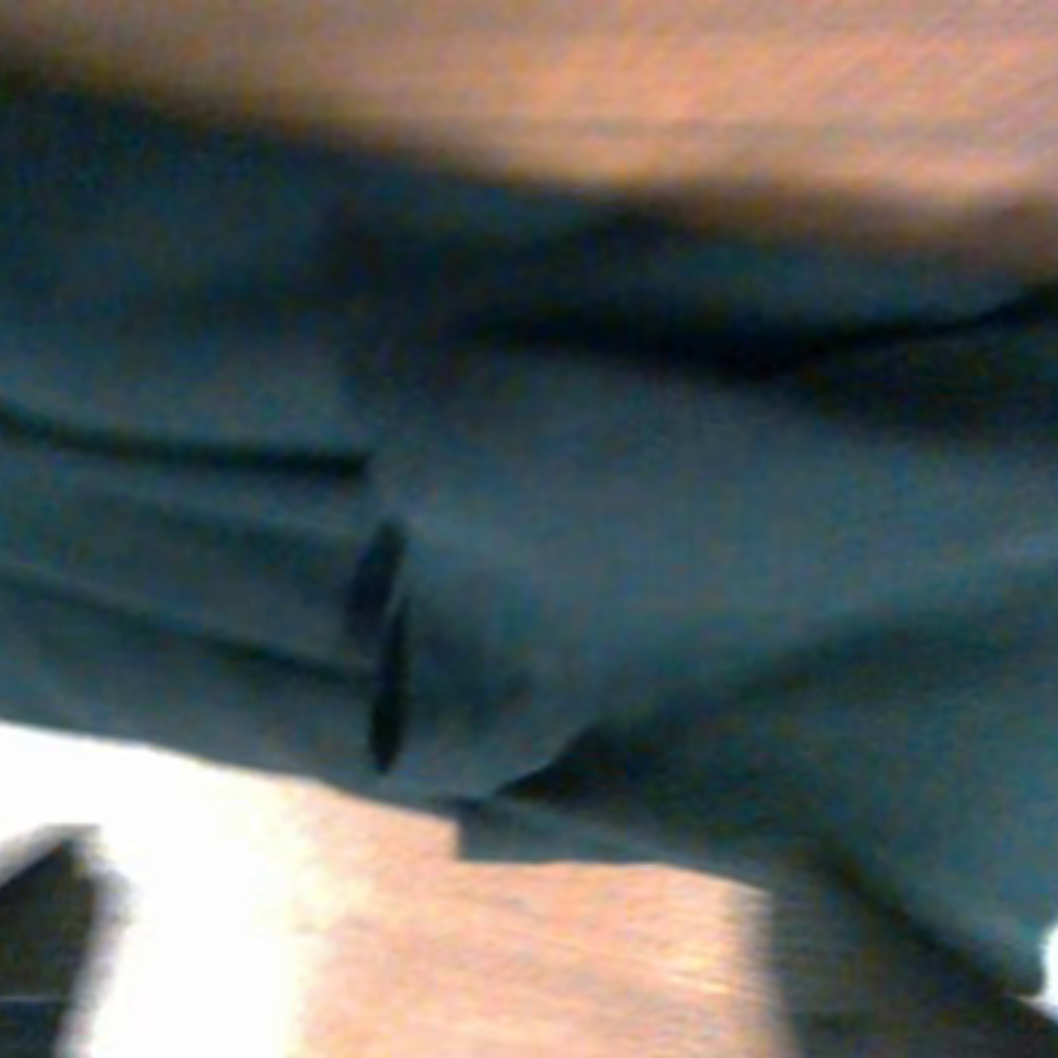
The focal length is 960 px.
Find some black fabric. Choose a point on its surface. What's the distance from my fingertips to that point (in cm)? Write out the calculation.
Where the fingertips would meet: at (427, 876), depth ≈ 9.5 cm
Black fabric: at (506, 504), depth ≈ 18.6 cm
Ahead = object depth - fingertip depth = 18.6 - 9.5 = 9.1 cm
Right of the fingertips ≈ 1.5 cm
Down from the fingertips ≈ -3.9 cm
Distance = sqrt(ahead^2 + right^2 + down^2) = sqrt(9.1^2 + 1.5^2 + (-3.9)^2) = 10.0 cm
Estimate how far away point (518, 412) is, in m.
0.183
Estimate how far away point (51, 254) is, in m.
0.219
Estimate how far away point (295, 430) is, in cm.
20.1
